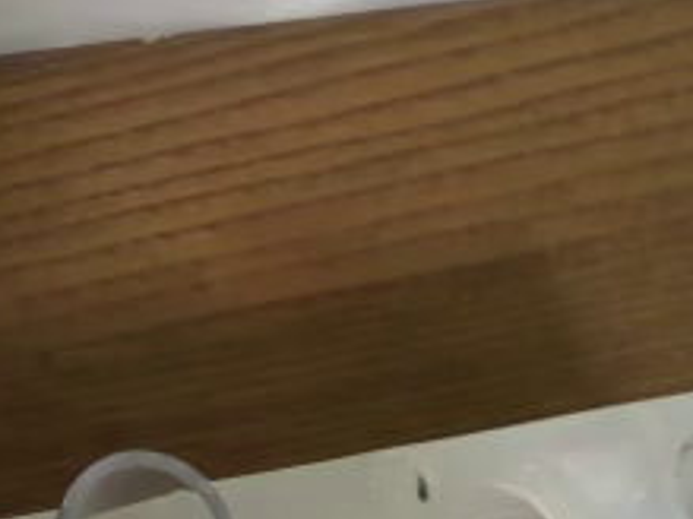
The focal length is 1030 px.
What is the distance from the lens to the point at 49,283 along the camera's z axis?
0.768ft

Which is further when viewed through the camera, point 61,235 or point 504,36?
point 504,36

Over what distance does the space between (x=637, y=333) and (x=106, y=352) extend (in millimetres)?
127

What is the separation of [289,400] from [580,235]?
0.291ft

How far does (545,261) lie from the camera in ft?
0.889

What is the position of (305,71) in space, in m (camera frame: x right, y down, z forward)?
(-0.012, -0.050, 0.280)

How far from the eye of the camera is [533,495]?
14.2cm

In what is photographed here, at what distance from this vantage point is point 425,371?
0.249 meters

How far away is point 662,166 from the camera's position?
0.293m

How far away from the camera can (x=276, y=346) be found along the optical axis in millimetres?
242

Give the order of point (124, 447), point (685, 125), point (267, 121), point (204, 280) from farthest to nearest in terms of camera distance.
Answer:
point (685, 125) > point (267, 121) > point (204, 280) > point (124, 447)

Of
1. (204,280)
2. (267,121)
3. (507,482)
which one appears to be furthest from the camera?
(267,121)

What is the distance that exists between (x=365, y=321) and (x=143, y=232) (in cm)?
5.7

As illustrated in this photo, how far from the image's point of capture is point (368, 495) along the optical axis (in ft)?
0.447

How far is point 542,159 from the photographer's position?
285 millimetres

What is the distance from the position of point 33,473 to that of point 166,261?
6.0 centimetres

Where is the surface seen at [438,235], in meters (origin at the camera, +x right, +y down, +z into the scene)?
(0.021, -0.006, 0.267)

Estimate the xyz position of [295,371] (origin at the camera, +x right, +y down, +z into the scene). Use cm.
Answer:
(-1.2, 2.6, 24.0)

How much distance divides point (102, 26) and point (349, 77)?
67 millimetres

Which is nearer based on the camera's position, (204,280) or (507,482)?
(507,482)

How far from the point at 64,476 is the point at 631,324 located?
141 millimetres

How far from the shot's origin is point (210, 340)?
238 mm

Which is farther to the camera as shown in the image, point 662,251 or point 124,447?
point 662,251
